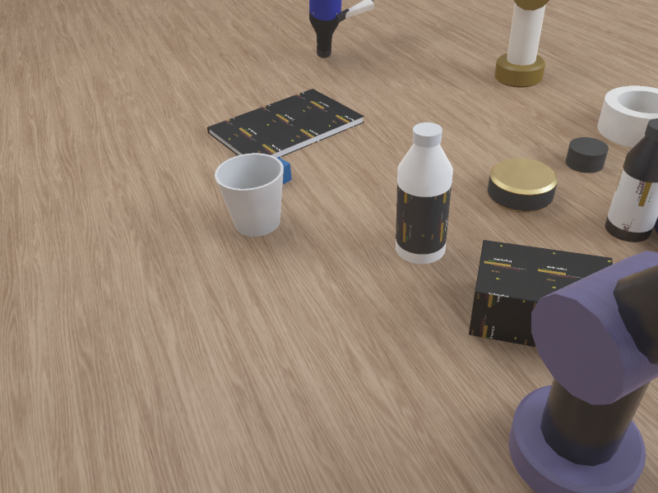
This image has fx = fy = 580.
Check whether the cylinder at pixel (586, 154) lies at a greater depth than the book at pixel (285, 125). Yes or no?
=> No
Looking at this photo, what's the depth of the surface at (141, 156) (inches)? Reply in plain English.
=> Somewhere near 36.1 inches.
What's the 3D distance the cup at pixel (256, 202) to the book at pixel (285, 125) (inches)? Reply in plain English.
=> I'd say 11.3 inches.
